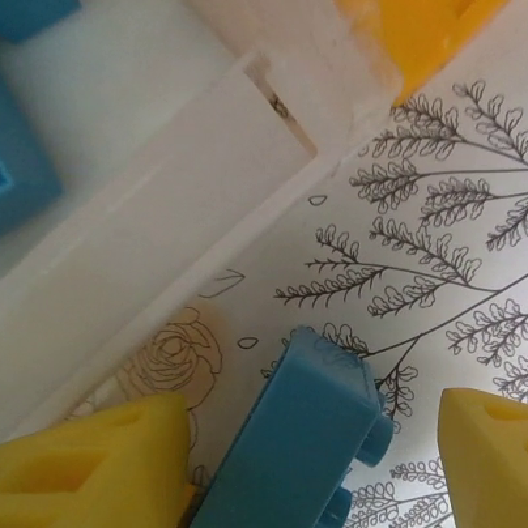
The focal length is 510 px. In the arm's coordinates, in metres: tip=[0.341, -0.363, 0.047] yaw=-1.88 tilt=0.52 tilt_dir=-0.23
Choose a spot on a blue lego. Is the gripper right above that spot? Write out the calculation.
Blue lego: at (315, 420)
Where the gripper would land: (313, 414)
Gap right in the picture ~ 0.001 m
Gap up in the picture ~ 0.000 m
Picture right, in the arm's axes = (cos(yaw), sin(yaw)) = (cos(-1.88), sin(-1.88)) = (-0.304, -0.953)
Picture up, in the arm's axes = (-sin(yaw), cos(yaw)) = (0.953, -0.304)
Move = gap right * picture right + gap up * picture up = 0.001 * (-0.304, -0.953) + 0.000 * (0.953, -0.304) = (0.000, -0.001) m
Target = tip + move = (0.341, -0.363) + (0.000, -0.001) = (0.341, -0.364) m
Length of the move = sqrt(0.000**2 + (-0.001)**2) = 0.001 m
Lined up (within 0.02 m)? 0.001 < 0.02, so yes
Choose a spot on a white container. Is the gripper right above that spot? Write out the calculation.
White container: at (149, 109)
Where the gripper would land: (313, 414)
Gap right in the picture ~ -0.039 m
Gap up in the picture ~ 0.065 m
Picture right, in the arm's axes = (cos(yaw), sin(yaw)) = (cos(-1.88), sin(-1.88)) = (-0.304, -0.953)
Picture up, in the arm's axes = (-sin(yaw), cos(yaw)) = (0.953, -0.304)
Move = gap right * picture right + gap up * picture up = -0.039 * (-0.304, -0.953) + 0.065 * (0.953, -0.304) = (0.074, 0.017) m
Target = tip + move = (0.341, -0.363) + (0.074, 0.017) = (0.415, -0.346) m
Length of the move = sqrt(0.074**2 + 0.017**2) = 0.076 m
Lined up (within 0.02 m)? 0.076 >= 0.02, so no
